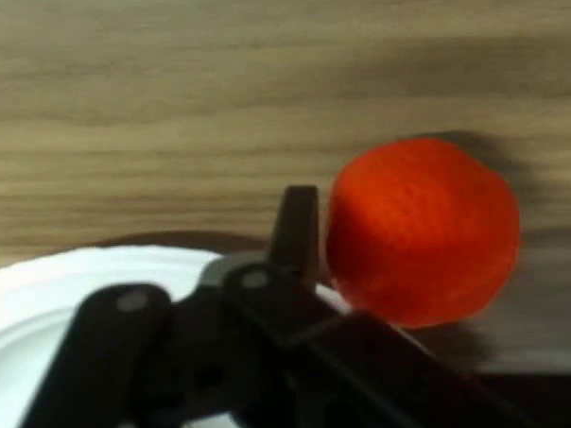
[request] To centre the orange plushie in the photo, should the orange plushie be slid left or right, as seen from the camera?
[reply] Left
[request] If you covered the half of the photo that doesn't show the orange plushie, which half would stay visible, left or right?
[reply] Right
